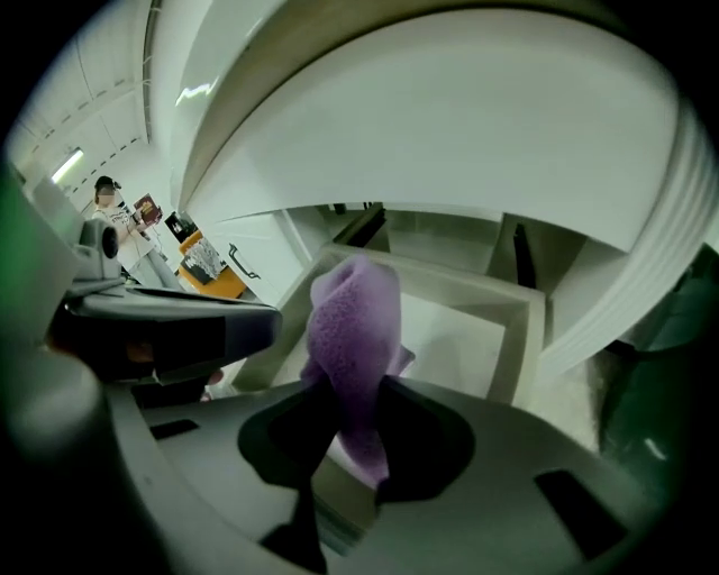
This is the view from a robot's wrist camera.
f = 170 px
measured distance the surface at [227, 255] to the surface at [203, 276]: 0.50 m.
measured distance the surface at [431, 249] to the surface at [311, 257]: 0.52 m.
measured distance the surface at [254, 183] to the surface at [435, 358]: 0.26 m.
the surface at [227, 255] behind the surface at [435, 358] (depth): 0.33 m.
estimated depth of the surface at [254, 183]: 0.14 m.
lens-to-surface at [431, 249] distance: 0.60 m.
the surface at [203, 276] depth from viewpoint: 0.75 m.
